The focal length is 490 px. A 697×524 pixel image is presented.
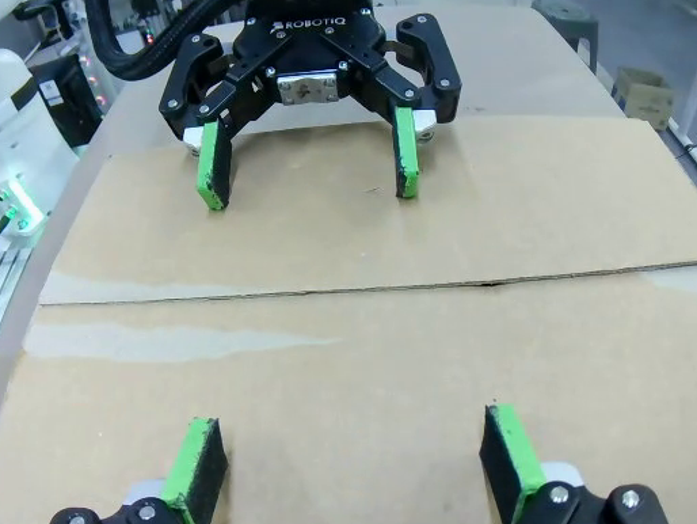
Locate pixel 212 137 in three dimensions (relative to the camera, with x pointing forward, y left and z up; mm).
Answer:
(263, 76, 70)

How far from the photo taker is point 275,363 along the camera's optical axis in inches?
6.69

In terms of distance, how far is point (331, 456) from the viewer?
14.7cm

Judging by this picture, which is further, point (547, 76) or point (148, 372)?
point (547, 76)

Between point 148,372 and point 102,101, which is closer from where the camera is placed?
point 148,372

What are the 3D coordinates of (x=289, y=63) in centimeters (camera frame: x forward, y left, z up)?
(27.8, 3.5, 11.9)

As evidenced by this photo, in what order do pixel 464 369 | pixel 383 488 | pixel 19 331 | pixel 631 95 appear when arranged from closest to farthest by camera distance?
pixel 383 488 < pixel 464 369 < pixel 19 331 < pixel 631 95

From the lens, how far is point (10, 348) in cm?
31.7

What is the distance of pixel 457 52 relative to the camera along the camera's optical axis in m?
0.559

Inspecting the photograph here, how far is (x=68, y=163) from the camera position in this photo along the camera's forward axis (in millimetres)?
632

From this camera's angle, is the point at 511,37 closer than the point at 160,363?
No

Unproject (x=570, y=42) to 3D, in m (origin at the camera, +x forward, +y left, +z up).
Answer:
(1.883, -0.980, 0.974)

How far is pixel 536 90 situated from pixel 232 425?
18.83 inches

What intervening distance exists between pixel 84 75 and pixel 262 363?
2137 mm

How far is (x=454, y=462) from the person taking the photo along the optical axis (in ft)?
0.473

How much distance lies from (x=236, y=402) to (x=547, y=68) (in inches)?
21.06

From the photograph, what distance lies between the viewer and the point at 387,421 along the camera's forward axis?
155 millimetres

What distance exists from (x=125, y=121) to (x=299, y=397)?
0.486 metres

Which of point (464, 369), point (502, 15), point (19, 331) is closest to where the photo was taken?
point (464, 369)

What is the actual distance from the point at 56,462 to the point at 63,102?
2.018m

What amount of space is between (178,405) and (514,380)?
11.8cm

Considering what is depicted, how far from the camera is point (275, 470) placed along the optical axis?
5.68 inches

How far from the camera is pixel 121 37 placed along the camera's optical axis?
6.138 feet
